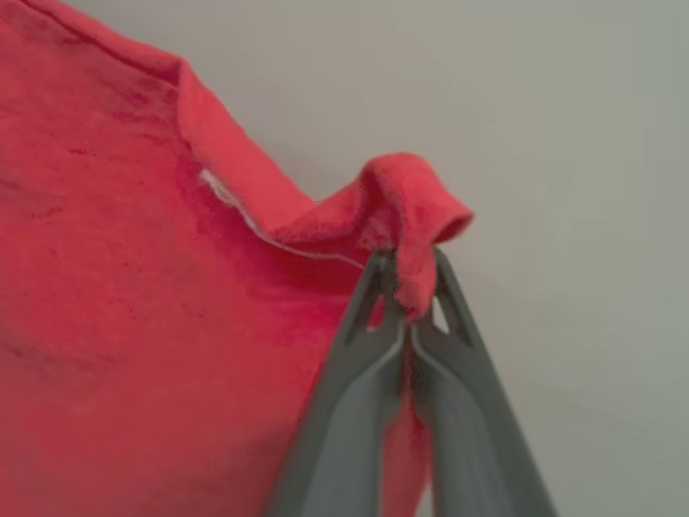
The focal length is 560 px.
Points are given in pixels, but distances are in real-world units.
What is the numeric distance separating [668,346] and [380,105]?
187 mm

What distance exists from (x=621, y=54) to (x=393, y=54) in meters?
0.099

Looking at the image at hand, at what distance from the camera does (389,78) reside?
254 mm

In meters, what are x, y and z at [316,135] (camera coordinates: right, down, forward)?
(-0.014, -0.063, 0.280)

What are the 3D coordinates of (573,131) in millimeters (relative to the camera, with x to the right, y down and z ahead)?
(101, -56, 236)

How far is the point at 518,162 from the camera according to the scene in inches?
9.89

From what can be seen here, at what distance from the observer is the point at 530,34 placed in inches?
8.78

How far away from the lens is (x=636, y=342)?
0.276m

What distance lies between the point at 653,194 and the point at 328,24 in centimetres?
16.7

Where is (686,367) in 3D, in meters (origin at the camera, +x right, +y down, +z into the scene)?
(0.172, 0.055, 0.272)

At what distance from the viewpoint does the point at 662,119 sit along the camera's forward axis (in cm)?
22.0

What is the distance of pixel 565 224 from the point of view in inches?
10.17

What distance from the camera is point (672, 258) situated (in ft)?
0.812

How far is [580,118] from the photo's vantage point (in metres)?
0.231

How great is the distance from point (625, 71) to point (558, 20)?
0.035 meters

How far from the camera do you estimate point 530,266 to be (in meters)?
0.276
